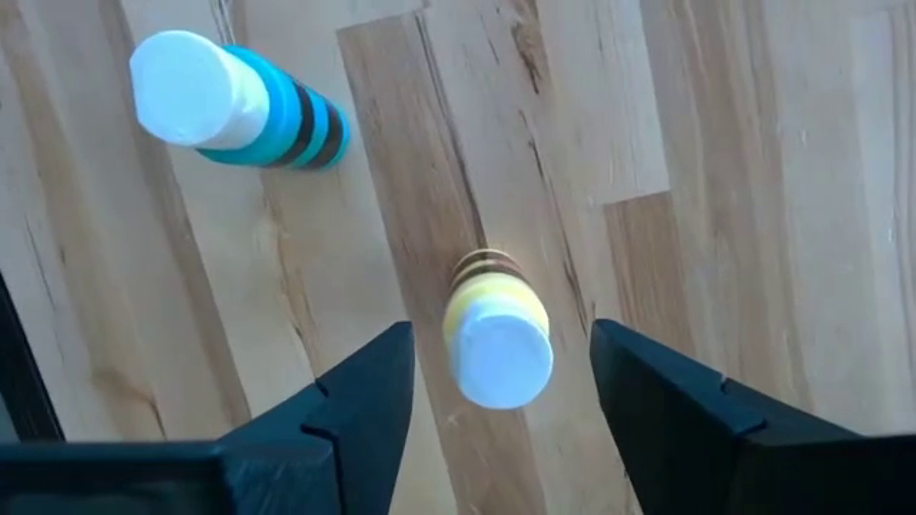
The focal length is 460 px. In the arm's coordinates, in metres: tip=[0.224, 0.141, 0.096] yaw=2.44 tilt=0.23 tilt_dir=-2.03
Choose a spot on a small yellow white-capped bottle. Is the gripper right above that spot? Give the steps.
Small yellow white-capped bottle: pixel (493, 332)
Going straight down, the gripper lands at: (510, 324)
Gap right in the image ≈ -0.004 m
Gap up in the image ≈ -0.002 m
Image right, in the arm's axes = (cos(yaw), sin(yaw)) = (cos(2.44), sin(2.44)) = (-0.764, 0.645)
Image up, in the arm's axes = (-sin(yaw), cos(yaw)) = (-0.645, -0.764)
Move = gap right × image right + gap up × image up = -0.004 × (-0.764, 0.645) + (-0.002) × (-0.645, -0.764) = (0.004, -0.001) m
Target = tip + move = (0.224, 0.141) + (0.004, -0.001) = (0.228, 0.140) m
Length of the move = √(0.004² + (-0.001)²) = 0.004 m
Lined up (within 0.02 m)? 0.004 < 0.02, so yes
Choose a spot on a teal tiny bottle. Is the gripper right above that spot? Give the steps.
Teal tiny bottle: pixel (229, 97)
Going straight down, the gripper lands at: (510, 324)
Gap right in the image ≈ -0.068 m
Gap up in the image ≈ 0.056 m
Image right, in the arm's axes = (cos(yaw), sin(yaw)) = (cos(2.44), sin(2.44)) = (-0.764, 0.645)
Image up, in the arm's axes = (-sin(yaw), cos(yaw)) = (-0.645, -0.764)
Move = gap right × image right + gap up × image up = -0.068 × (-0.764, 0.645) + 0.056 × (-0.645, -0.764) = (0.016, -0.087) m
Target = tip + move = (0.224, 0.141) + (0.016, -0.087) = (0.240, 0.054) m
Length of the move = √(0.016² + (-0.087)²) = 0.088 m
Lined up (within 0.02 m)? 0.088 ≥ 0.02, so no
